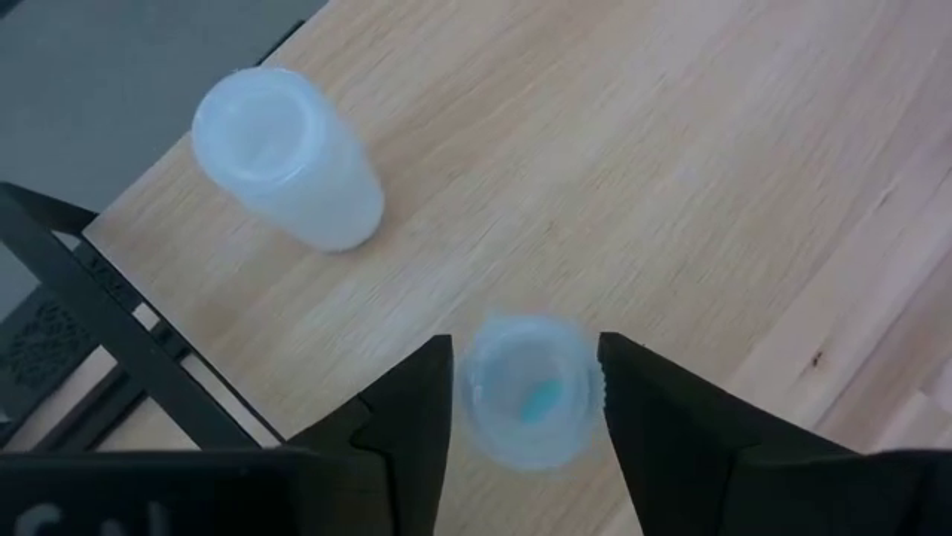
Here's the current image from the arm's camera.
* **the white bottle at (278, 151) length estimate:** 60 mm
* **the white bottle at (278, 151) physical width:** 30 mm
